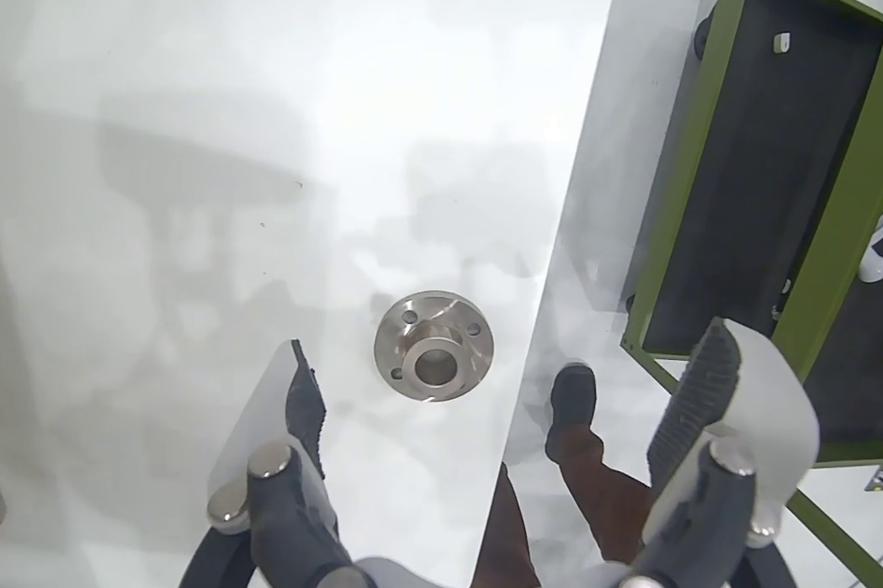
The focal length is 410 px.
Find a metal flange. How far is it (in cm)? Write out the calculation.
Position in the image: (433, 341)
Edge pixels: (375, 346), (492, 346)
Size in the image = 492 - 375 = 117 px
True size ≈ 5.4 cm
Depth = focal length × true size / size in the image = 410 × 5.4 / 117 = 18.9 cm
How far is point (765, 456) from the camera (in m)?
0.083
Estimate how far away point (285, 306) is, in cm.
17.6
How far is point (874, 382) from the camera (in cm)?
52.9
